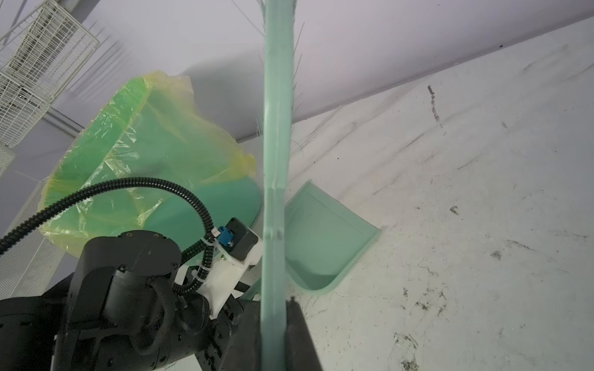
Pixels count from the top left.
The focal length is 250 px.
1. Estimate how far from the lens the spot at (378, 41) is.
(1) 124 centimeters
(2) 86 centimeters
(3) 41 centimeters
(4) 59 centimeters
3
2. Work out which of the spot at (452, 303) and the spot at (27, 310) is closer to the camera.
(1) the spot at (27, 310)
(2) the spot at (452, 303)
1
3. How far back from the lens is the spot at (342, 233)?
(1) 80 centimeters
(2) 37 centimeters
2
4. How far does the spot at (442, 85) lie from the point of view of this shot?
(1) 65 centimeters
(2) 171 centimeters
(3) 40 centimeters
(4) 105 centimeters
3
5. How much distance separates the camera from the spot at (73, 181)?
(1) 64 centimeters
(2) 21 centimeters
(3) 37 centimeters
3
6. Give me the range from the camera to the spot at (447, 303).
(1) 19 centimeters
(2) 28 centimeters
2
